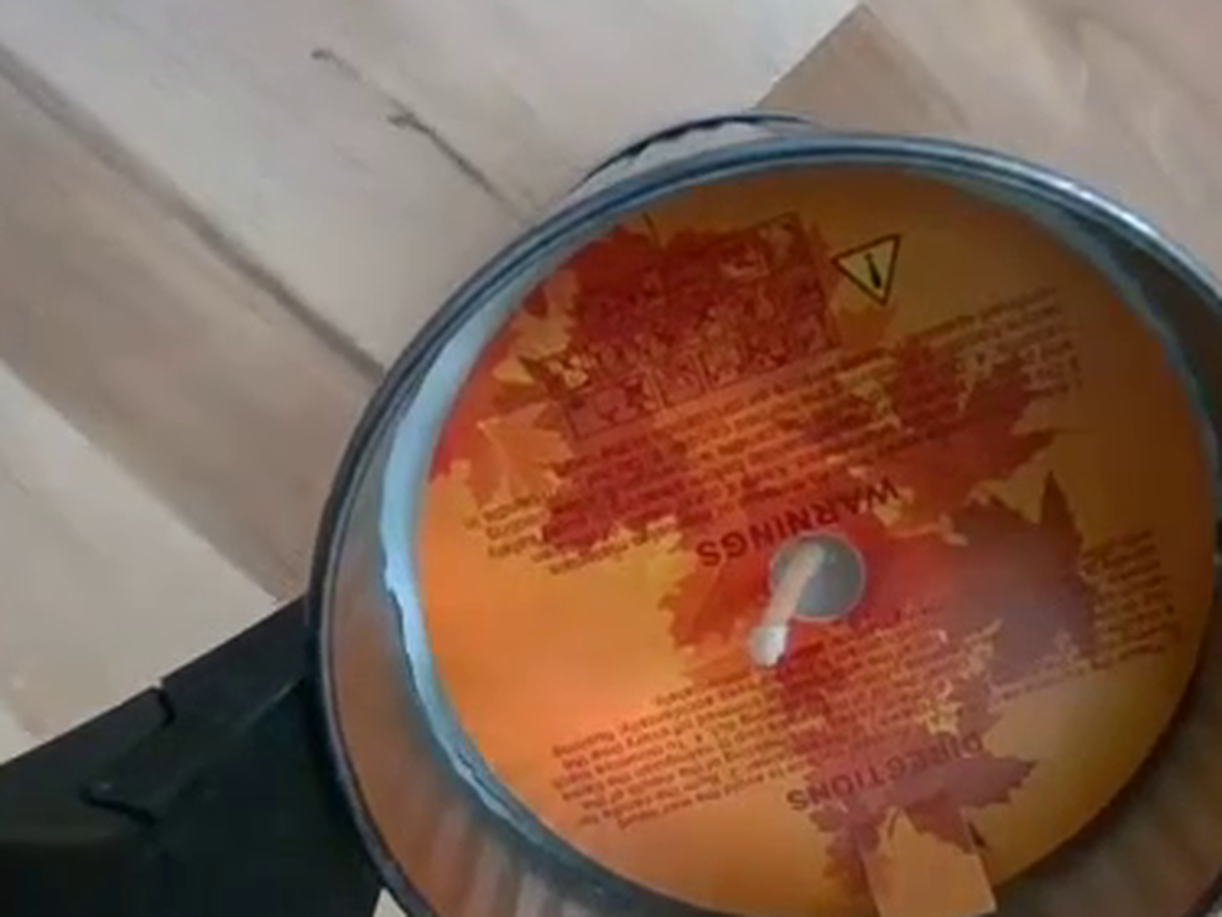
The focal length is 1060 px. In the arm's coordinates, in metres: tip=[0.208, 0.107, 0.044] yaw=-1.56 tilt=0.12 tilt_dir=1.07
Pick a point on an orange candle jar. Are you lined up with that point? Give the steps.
Orange candle jar: at (823, 554)
Going straight down, the gripper lands at: (817, 587)
Offset right in the picture ≈ 0.000 m
Offset up in the picture ≈ 0.012 m
Picture right, in the arm's axes = (cos(yaw), sin(yaw)) = (cos(-1.56), sin(-1.56)) = (0.011, -1.000)
Picture up, in the arm's axes = (-sin(yaw), cos(yaw)) = (1.000, 0.011)
Move = offset right * picture right + offset up * picture up = 0.000 * (0.011, -1.000) + 0.012 * (1.000, 0.011) = (0.012, 0.000) m
Target = tip + move = (0.208, 0.107) + (0.012, 0.000) = (0.220, 0.107) m
Distance to move = sqrt(0.012^2 + 0.000^2) = 0.012 m
Lined up (within 0.02 m)? 0.012 < 0.02, so yes
